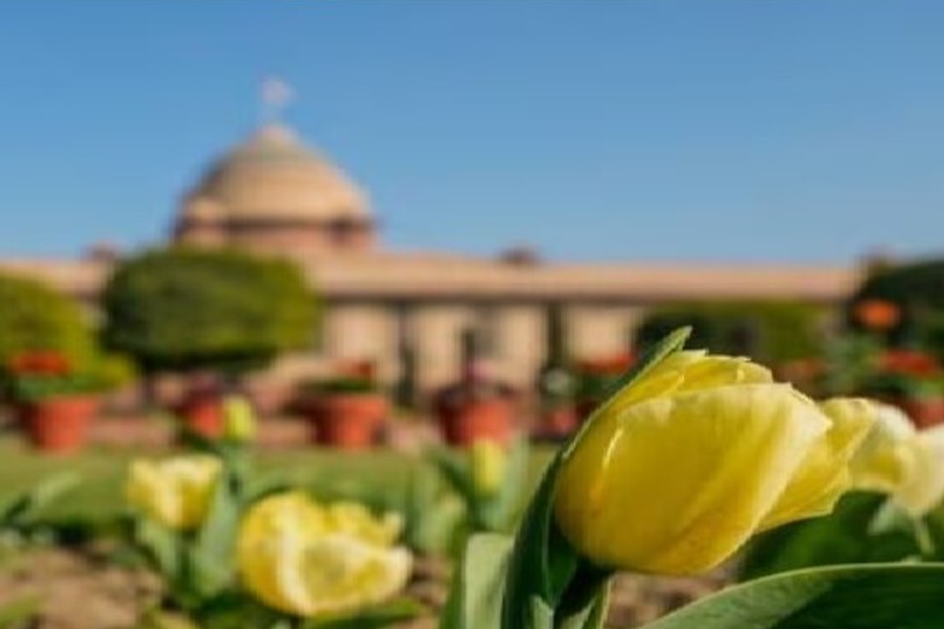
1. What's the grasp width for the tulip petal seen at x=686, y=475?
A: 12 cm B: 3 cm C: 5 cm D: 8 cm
B
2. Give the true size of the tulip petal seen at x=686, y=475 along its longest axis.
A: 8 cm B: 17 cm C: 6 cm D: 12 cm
C
